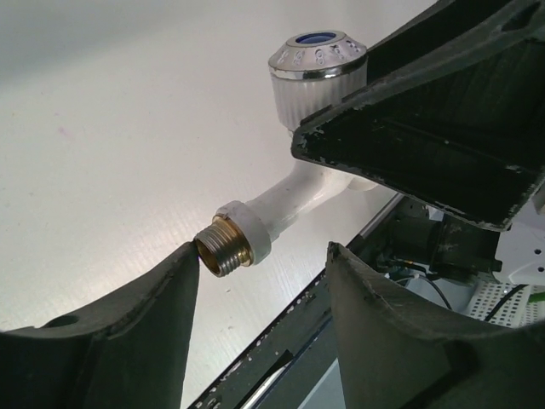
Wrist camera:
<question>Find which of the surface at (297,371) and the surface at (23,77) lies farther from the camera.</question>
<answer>My answer is the surface at (297,371).</answer>
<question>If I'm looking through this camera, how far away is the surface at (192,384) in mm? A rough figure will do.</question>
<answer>Roughly 327 millimetres from the viewpoint.</answer>
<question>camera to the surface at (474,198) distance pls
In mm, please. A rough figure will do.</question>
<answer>That's 123 millimetres.</answer>
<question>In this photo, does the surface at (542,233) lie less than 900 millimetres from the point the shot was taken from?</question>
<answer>yes</answer>
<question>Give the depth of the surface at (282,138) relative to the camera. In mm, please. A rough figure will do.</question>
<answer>Its depth is about 371 millimetres.</answer>
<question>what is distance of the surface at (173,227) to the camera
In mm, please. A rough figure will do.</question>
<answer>I'd estimate 300 millimetres.</answer>
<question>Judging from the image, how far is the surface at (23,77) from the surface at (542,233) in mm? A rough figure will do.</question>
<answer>I'd say 480 millimetres.</answer>
